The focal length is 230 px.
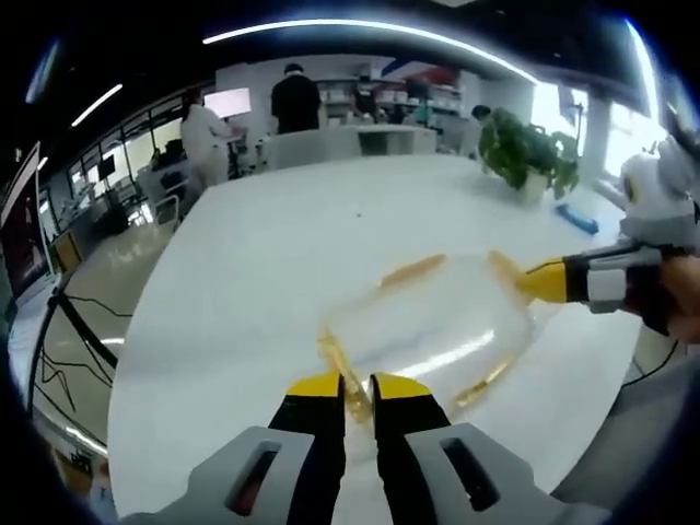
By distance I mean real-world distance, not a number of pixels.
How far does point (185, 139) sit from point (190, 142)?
0.269 feet

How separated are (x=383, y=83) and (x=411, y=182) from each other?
4.091 m

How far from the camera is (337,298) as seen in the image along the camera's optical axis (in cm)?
31.7

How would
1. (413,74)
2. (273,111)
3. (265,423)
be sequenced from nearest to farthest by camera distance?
(265,423) < (273,111) < (413,74)

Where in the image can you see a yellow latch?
(341,366)

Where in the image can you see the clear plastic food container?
[432, 328]

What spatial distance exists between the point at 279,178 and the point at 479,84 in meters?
5.729

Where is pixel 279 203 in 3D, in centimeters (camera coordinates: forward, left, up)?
(60.6, 21.4, 16.7)

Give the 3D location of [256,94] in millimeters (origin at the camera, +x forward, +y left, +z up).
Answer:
(2838, 1665, 2816)

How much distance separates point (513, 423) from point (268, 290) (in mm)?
367

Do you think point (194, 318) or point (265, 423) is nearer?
point (265, 423)

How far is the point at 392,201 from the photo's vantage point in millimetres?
576

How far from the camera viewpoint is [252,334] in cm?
26.9

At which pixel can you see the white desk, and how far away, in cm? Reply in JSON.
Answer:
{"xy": [273, 273], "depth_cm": 36.5}

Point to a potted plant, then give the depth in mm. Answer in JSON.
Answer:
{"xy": [529, 153], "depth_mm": 483}

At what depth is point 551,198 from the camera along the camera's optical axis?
0.671 meters

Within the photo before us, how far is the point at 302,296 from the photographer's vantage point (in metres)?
0.322

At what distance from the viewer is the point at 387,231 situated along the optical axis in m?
0.457

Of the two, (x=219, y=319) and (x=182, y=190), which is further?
(x=182, y=190)

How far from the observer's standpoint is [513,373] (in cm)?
20.1

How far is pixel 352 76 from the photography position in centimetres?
327.0
